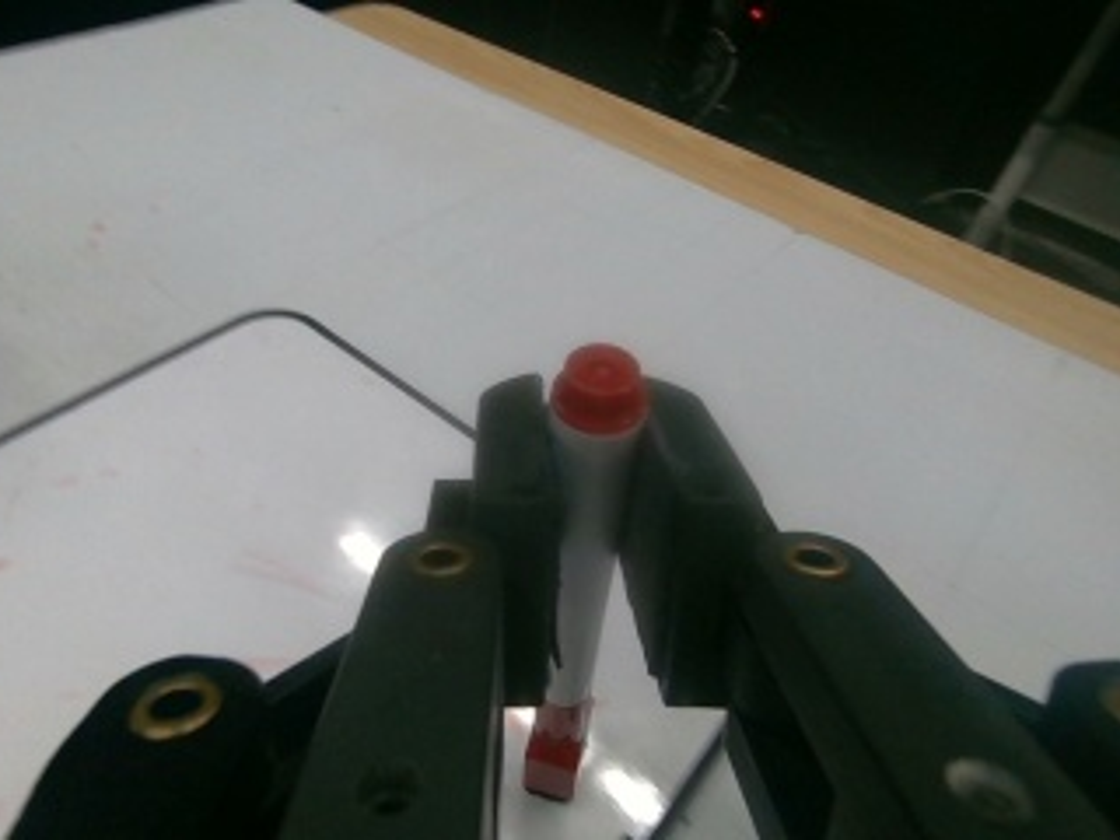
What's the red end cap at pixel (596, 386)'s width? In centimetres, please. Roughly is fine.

Best guess: 1 centimeter.

